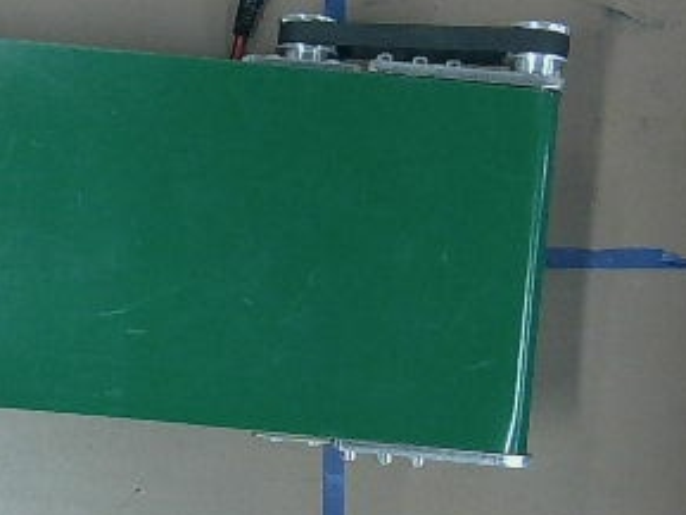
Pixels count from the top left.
Prompt: Distance of the point at (376, 371) from the lens? Use a full sentence.
Response: The camera is separated from the point at (376, 371) by 44.6 centimetres.

Prompt: Straight-line distance, the point at (250, 331) to the point at (475, 338)? Use a full sentence.
Response: The point at (475, 338) lies at a distance from the point at (250, 331) of about 9.2 centimetres.

Prompt: please estimate depth for the point at (449, 36)
Use a full sentence.
Response: The range from the camera to the point at (449, 36) is 45.8 centimetres.

Prompt: Estimate the camera's range to the point at (684, 361). Use a full sentence.
Response: By my estimate, the point at (684, 361) is 52.3 centimetres from the camera.

Prompt: In this image, is the point at (250, 331) over 100 centimetres away from the camera? Return a boolean.
Response: False

Prompt: depth from camera for the point at (435, 200)
Use a full sentence.
Response: Looking through the camera, the point at (435, 200) is about 45.1 centimetres away.

